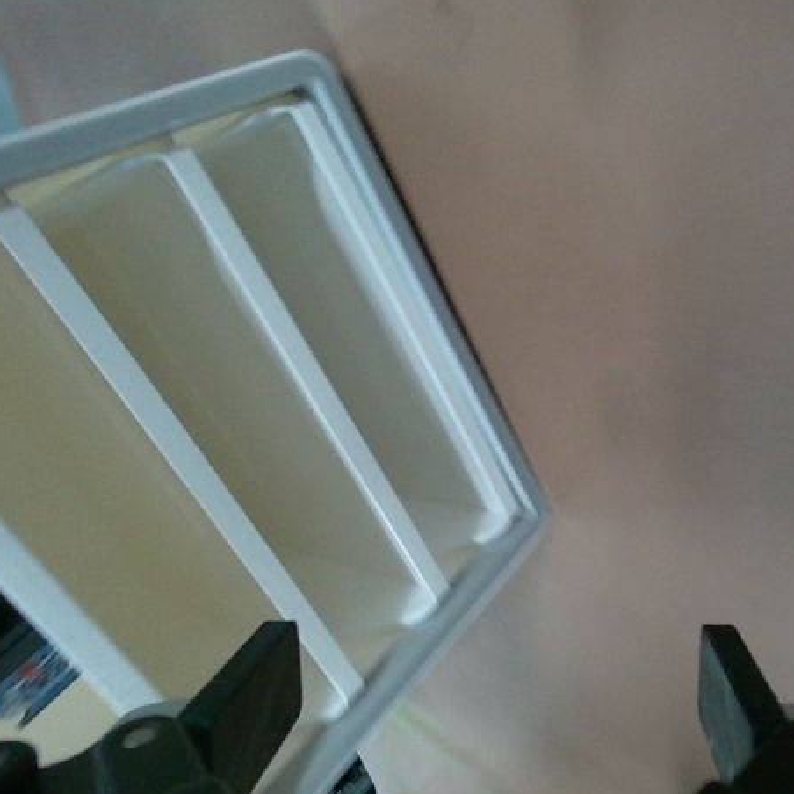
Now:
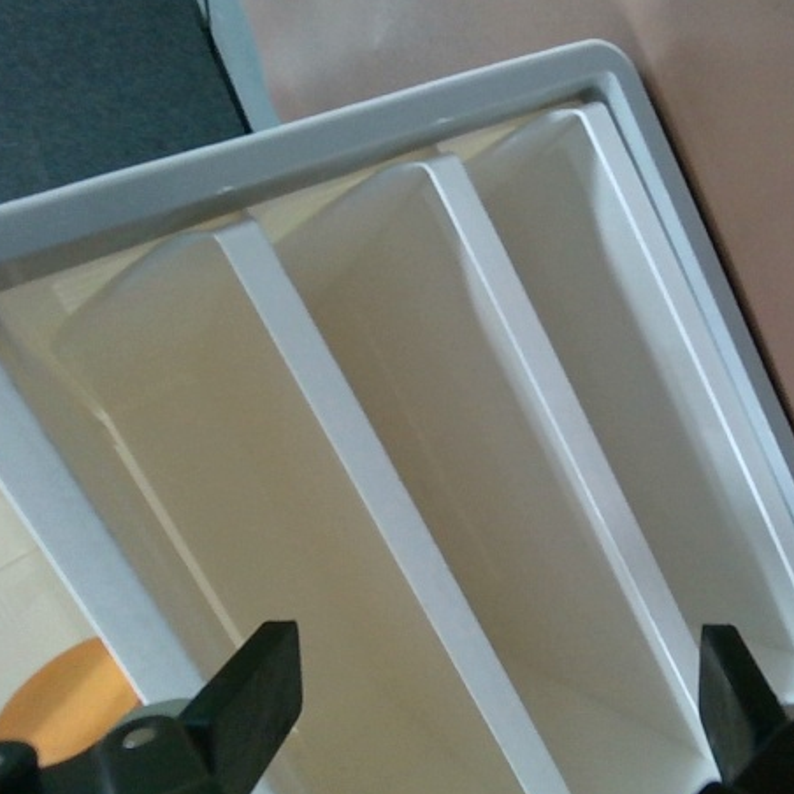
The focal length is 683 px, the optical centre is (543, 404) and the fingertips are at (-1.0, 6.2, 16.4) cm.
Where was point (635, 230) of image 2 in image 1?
[343, 204]
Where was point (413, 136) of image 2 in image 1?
[150, 134]
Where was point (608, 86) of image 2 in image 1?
[315, 89]
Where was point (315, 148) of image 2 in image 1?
[65, 148]
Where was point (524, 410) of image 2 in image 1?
[264, 350]
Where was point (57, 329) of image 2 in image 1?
out of view
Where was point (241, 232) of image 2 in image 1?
[8, 217]
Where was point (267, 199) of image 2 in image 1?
[22, 183]
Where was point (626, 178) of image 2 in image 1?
[333, 162]
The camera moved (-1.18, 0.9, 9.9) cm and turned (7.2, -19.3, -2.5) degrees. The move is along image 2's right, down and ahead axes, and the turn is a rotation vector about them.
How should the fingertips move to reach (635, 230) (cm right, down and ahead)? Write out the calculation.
In image 1: (343, 204)
Lens distortion: small
With the camera's turn undone = (343, 204) rotated by (-7.2, 19.3, 2.5) degrees = (587, 297)
Disparity in y = 297 − 230 = 67 px
Pixels from centre = 297 − 404 = -107 px
Depth = (focal length × move down − pixels from centre × move ahead) ÷ disparity = (683 × 0.9 − (-107) × 9.9) ÷ 67 = (614.7 − (-1059.3)) ÷ 67 = 1674 ÷ 67 = 25.0 cm
Right of the camera = (x − centre x) × depth ÷ focal length = (635 − 543) × 25.0 ÷ 683 = 3.4 cm
Down from the camera = (y − centre y) × depth ÷ focal length = (230 − 404) × 25.0 ÷ 683 = -6.4 cm
From the fingertips = (right, down, depth) − fingertips = (3.4, -6.4, 25.0) − (-1.0, 6.2, 16.4) = (4.4, -12.6, 8.6) cm
If I closed now, would that point be between the fingertips? no
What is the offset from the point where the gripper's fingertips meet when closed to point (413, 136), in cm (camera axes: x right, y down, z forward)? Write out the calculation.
In image 1: (150, 134)
Lens distortion: small
With the camera's turn undone = (150, 134) rotated by (-7.2, 19.3, 2.5) degrees = (432, 244)
Disparity in y = 244 − 136 = 108 px
Pixels from centre = 244 − 404 = -160 px
Depth = (focal length × move down − pixels from centre × move ahead) ÷ disparity = (683 × 0.9 − (-160) × 9.9) ÷ 108 = (614.7 − (-1584)) ÷ 108 = 2198.7 ÷ 108 = 20.4 cm
Right of the camera = (x − centre x) × depth ÷ focal length = (413 − 543) × 20.4 ÷ 683 = -3.9 cm
Down from the camera = (y − centre y) × depth ÷ focal length = (136 − 404) × 20.4 ÷ 683 = -8.0 cm
From the fingertips = (right, down, depth) − fingertips = (-3.9, -8.0, 20.4) − (-1.0, 6.2, 16.4) = (-2.9, -14.2, 4.0) cm
If I closed now, would that point be between the fingertips? no
